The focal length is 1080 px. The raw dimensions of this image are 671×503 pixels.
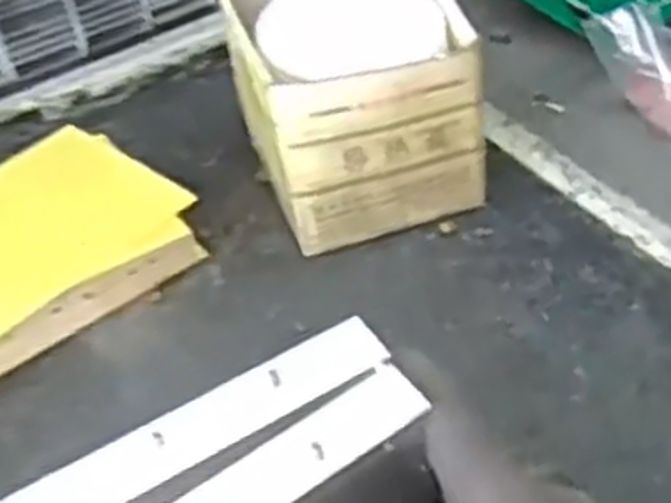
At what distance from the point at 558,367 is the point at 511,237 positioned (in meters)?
0.096

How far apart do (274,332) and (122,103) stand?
0.720ft

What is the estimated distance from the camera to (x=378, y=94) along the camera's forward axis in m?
0.534

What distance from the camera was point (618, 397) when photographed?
1.637ft

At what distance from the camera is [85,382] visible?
54.9cm

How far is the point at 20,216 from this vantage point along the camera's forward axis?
595mm

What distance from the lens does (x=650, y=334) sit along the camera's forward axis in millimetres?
523

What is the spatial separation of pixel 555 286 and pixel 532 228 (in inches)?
1.86

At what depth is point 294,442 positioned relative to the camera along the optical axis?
0.400 metres

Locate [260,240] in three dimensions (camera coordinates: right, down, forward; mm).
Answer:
(-37, -6, 604)

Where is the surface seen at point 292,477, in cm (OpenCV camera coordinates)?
(-1.3, 8.0, 39.3)

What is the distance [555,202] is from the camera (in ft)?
1.983

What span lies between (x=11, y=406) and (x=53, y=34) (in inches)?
11.26

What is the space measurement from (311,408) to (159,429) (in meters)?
0.055

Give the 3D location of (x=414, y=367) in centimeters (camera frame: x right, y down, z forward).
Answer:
(3.3, 4.6, 42.8)

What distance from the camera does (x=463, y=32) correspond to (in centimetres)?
54.9

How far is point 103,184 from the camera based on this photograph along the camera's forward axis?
1.972ft
